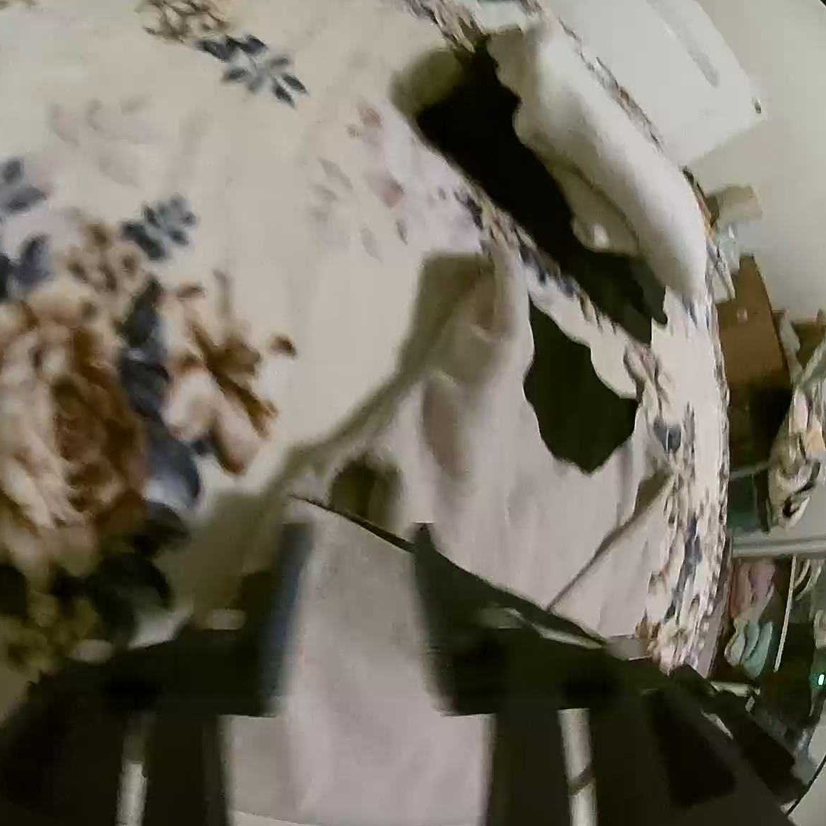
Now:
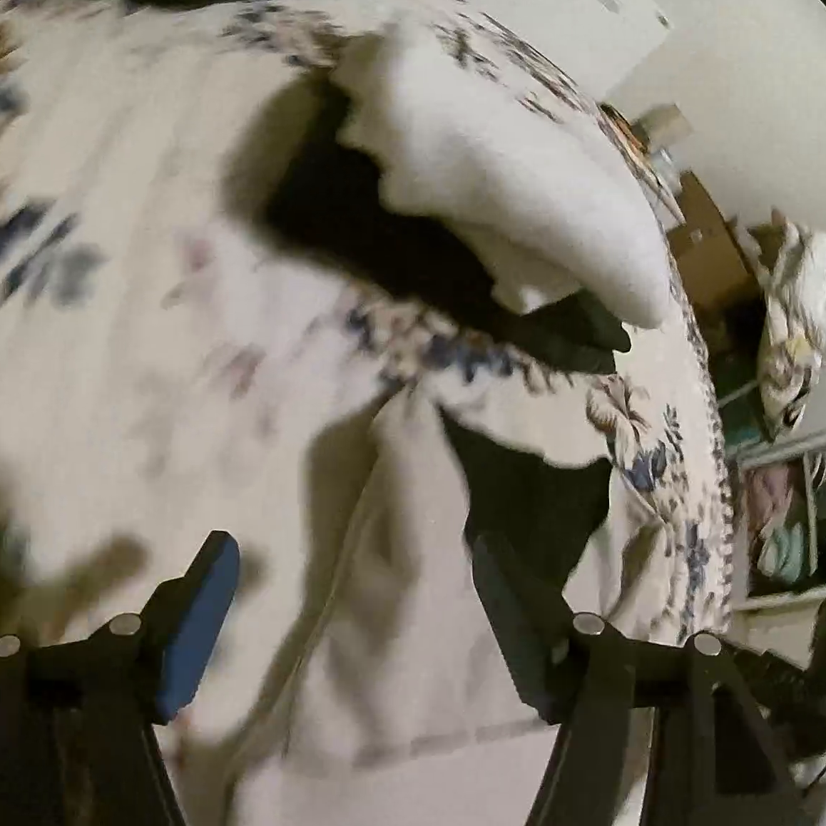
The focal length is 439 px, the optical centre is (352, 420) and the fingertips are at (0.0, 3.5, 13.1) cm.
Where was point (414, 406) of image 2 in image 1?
[503, 274]
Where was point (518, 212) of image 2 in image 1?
[603, 158]
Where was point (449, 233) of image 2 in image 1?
[547, 172]
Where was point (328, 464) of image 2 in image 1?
[438, 276]
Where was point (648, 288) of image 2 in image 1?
[687, 257]
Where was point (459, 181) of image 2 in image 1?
[567, 125]
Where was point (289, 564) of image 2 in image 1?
[395, 330]
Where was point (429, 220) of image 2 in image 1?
[535, 156]
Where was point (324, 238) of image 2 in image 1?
[455, 148]
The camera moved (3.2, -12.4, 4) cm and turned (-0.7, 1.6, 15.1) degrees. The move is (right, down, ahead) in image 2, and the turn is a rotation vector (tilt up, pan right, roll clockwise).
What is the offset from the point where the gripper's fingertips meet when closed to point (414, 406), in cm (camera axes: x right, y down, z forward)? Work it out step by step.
In image 1: (503, 274)
Lens distortion: too large to triangulate
Depth ~ 25.0 cm
Right of the camera = (x - centre x) * depth / focal length = (414 - 352) * 25.0 / 439 = 3.5 cm
Down from the camera = (y - centre y) * depth / focal length = (406 - 420) * 25.0 / 439 = -0.8 cm
Offset = (right, down, depth) - fingertips = (3.5, -0.8, 25.0) - (0.0, 3.5, 13.1) = (3.5, -4.3, 11.9) cm
Is that point where the fingertips would close? no
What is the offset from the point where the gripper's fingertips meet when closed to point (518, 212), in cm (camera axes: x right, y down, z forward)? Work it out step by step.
In image 1: (603, 158)
Lens distortion: too large to triangulate
Depth ~ 19.8 cm
Right of the camera ~ 8.6 cm
Down from the camera ~ -10.8 cm
Offset = (right, down, depth) - fingertips = (8.6, -10.8, 19.8) - (0.0, 3.5, 13.1) = (8.6, -14.3, 6.7) cm
Is that point where the fingertips would close? no
